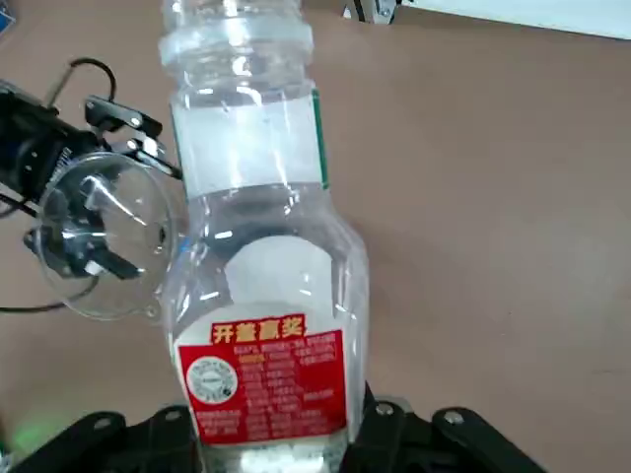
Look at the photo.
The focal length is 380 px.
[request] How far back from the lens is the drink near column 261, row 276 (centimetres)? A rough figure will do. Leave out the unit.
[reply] 9
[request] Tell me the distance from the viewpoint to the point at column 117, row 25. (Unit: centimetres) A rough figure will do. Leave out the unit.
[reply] 73
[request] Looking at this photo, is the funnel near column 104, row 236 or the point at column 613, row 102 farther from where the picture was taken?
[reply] point at column 613, row 102
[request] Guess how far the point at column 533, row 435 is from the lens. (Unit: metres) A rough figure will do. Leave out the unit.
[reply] 0.51
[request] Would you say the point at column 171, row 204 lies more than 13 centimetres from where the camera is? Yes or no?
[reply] yes
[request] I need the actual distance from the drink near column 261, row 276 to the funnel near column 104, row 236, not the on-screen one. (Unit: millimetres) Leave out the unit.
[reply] 282
